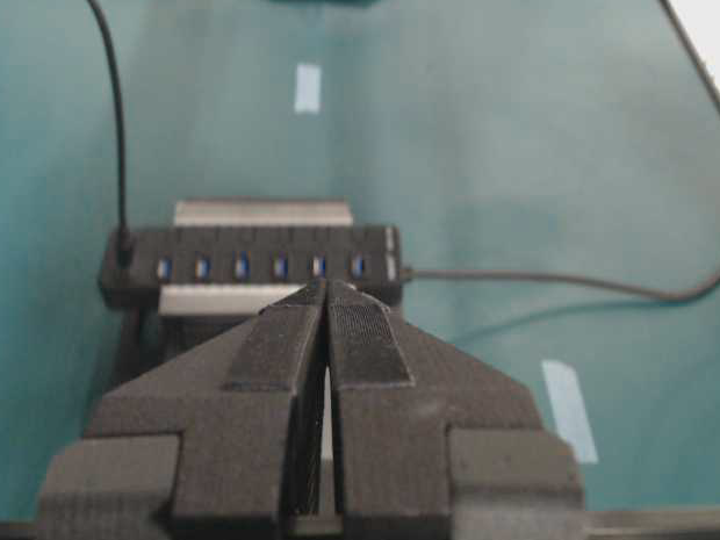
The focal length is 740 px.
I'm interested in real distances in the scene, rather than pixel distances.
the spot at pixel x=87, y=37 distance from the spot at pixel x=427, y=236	34.4 centimeters
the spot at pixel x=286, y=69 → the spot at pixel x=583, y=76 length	24.0 centimeters
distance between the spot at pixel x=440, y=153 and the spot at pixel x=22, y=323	29.7 centimeters
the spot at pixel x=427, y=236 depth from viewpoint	47.8 centimeters
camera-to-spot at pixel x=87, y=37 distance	60.7 centimeters
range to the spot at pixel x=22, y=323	42.1 centimeters
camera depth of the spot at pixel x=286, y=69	58.9 centimeters
